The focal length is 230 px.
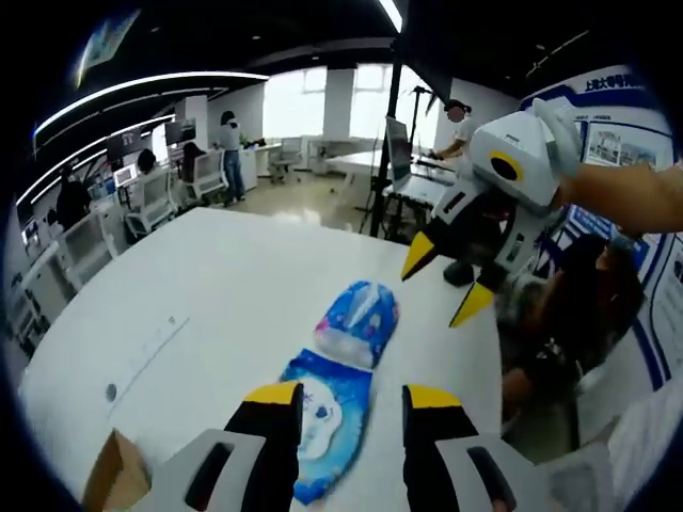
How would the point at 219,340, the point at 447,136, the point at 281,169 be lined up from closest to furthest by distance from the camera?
the point at 219,340 < the point at 447,136 < the point at 281,169

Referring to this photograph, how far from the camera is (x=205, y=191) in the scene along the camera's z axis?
7.061ft

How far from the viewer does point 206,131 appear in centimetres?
380.0

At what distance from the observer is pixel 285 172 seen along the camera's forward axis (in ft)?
12.679

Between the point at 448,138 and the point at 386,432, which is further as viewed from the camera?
the point at 448,138

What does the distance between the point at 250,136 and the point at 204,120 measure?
1.513 m

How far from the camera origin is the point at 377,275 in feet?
1.630

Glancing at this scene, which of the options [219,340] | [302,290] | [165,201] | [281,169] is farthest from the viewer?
[281,169]

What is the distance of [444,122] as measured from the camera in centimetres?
296.6

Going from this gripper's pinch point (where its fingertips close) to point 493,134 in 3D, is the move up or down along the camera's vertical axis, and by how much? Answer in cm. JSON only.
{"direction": "up", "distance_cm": 14.6}

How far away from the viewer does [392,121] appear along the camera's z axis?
1.918ft

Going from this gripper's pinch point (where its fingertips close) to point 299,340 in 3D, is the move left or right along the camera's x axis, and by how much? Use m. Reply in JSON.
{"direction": "left", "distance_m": 0.083}

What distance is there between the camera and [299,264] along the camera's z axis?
511mm

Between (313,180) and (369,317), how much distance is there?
4150 millimetres

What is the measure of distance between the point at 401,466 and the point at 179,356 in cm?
37.5

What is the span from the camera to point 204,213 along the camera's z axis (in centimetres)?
76.0

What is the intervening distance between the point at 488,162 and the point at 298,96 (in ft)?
16.709

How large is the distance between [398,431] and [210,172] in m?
2.995

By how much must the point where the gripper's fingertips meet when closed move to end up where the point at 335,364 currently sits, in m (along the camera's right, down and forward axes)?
(-0.019, 0.053, 0.144)

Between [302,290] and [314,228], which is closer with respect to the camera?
[302,290]

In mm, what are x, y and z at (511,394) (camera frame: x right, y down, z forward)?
(497, 355, 513)

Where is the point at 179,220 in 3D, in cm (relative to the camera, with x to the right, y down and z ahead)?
(-73.4, -25.7, 72.5)

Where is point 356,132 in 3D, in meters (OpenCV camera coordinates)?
(0.075, -2.888, 3.727)

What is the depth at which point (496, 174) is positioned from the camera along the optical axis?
134 mm

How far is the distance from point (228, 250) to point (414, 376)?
539 mm

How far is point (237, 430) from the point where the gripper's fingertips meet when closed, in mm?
77

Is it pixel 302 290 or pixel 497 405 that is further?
pixel 302 290
